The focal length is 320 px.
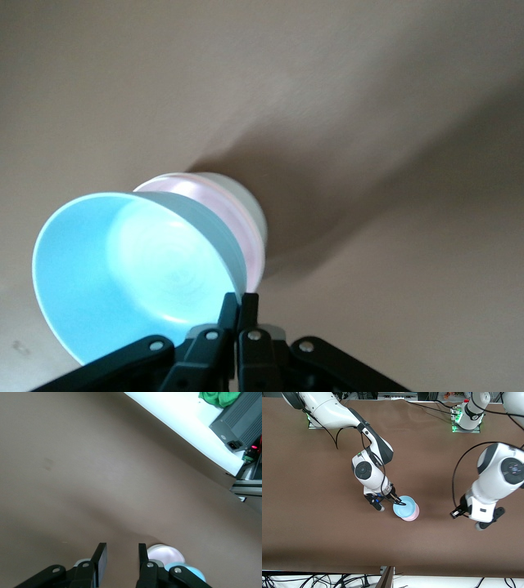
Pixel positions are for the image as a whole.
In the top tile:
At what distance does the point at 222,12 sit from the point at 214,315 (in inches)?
8.29

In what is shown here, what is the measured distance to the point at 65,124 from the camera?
30.2 cm

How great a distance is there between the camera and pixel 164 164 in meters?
0.282

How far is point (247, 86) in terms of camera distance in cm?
23.9

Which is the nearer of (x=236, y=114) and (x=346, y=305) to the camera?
(x=236, y=114)

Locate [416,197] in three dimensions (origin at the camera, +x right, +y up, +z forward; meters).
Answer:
(0.109, 0.000, 0.226)

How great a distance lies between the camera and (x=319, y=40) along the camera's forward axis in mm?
215

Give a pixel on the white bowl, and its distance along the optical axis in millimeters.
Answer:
(248, 208), 245 millimeters

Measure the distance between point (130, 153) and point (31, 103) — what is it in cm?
11.8

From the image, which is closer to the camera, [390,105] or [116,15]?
[390,105]

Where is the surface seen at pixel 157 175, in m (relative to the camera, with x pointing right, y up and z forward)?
(-0.097, 0.020, 0.287)

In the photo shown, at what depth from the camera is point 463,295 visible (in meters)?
0.237

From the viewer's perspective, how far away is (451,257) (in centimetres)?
23.2

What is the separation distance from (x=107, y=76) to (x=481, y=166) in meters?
0.299

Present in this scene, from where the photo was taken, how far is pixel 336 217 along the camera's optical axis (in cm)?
24.9

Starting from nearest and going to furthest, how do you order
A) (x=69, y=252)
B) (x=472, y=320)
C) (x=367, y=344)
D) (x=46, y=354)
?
(x=69, y=252) < (x=472, y=320) < (x=367, y=344) < (x=46, y=354)

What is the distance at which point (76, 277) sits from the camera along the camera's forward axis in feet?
0.594

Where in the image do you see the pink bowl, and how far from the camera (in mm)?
(184, 182), 227 mm

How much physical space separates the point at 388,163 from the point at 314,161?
0.052m
